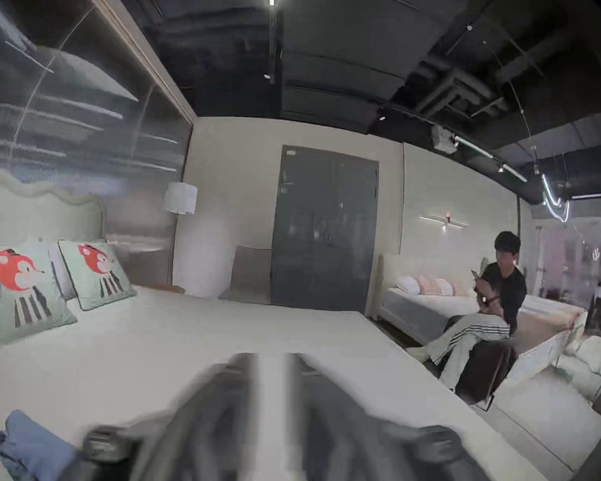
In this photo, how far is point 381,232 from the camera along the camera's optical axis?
10.296 feet

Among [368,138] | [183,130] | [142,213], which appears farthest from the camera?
[368,138]

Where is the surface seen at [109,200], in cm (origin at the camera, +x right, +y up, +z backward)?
(-158.0, 38.5, -135.6)

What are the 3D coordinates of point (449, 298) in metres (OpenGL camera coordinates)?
(1.909, -0.683, -2.331)

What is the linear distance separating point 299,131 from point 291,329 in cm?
287.7

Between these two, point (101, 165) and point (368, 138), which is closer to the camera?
point (101, 165)

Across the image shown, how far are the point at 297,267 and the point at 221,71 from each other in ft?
11.541

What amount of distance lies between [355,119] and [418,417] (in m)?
3.302

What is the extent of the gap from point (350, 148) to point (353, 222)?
3.693 ft

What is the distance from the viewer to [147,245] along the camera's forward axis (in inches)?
80.81

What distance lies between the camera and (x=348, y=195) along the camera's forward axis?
3.088 metres

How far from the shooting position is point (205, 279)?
9.016ft

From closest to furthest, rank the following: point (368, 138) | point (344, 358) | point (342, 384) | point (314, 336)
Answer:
point (342, 384)
point (344, 358)
point (314, 336)
point (368, 138)

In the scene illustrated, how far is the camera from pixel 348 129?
3.115m

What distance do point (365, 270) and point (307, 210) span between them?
3.939 ft

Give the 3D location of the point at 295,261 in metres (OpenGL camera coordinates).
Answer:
(-0.072, -0.287, -2.965)

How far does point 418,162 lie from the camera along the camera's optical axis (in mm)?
3229

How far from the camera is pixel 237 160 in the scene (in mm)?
2898

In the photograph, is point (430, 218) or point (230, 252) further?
point (430, 218)

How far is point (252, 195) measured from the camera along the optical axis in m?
2.906

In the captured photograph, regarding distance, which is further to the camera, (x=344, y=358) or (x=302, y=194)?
(x=302, y=194)

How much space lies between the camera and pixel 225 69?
289.7 centimetres

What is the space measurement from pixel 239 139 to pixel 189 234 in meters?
1.544
